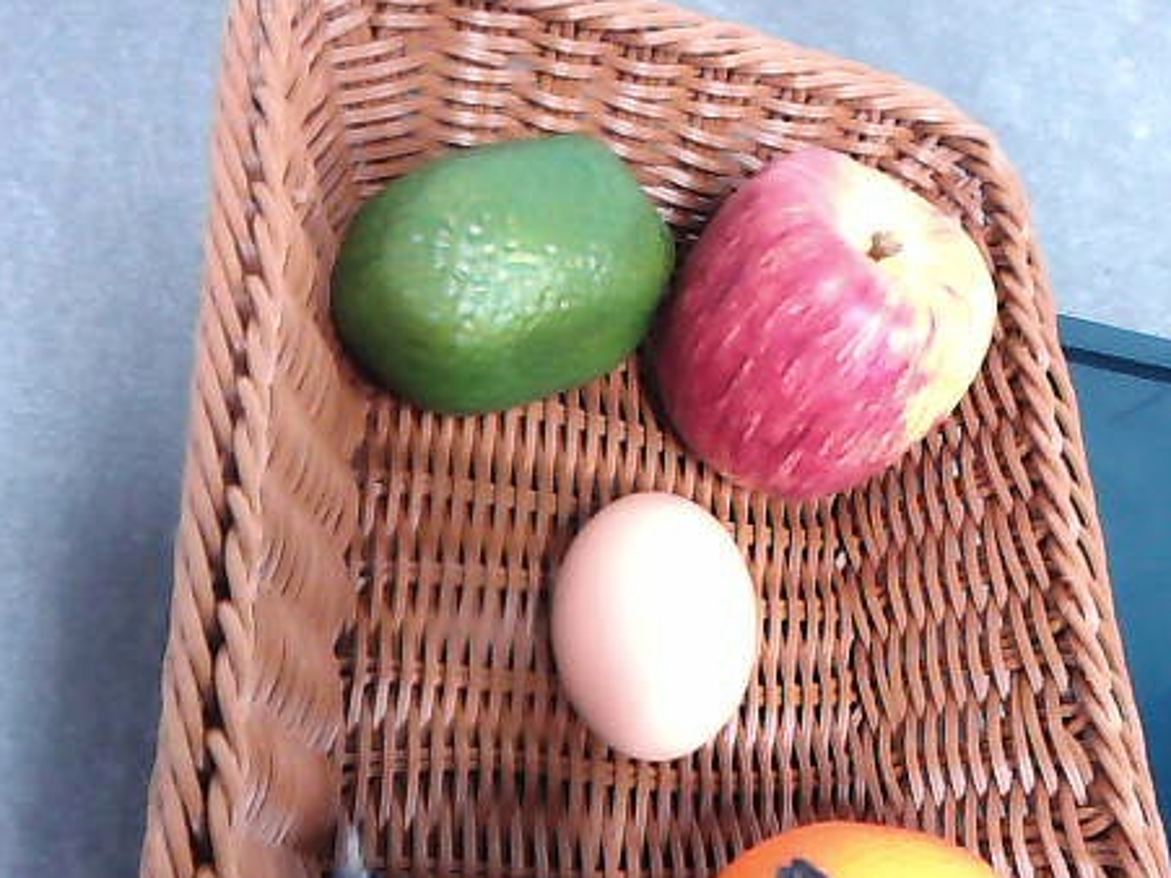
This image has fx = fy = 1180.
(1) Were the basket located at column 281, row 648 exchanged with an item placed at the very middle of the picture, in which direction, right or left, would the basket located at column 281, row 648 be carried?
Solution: Right
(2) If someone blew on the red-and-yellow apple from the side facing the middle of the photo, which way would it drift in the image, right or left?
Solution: Right
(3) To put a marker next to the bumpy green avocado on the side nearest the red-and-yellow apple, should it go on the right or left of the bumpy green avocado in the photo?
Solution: Right
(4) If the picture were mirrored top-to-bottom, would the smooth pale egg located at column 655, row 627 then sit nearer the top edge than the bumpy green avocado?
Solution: Yes
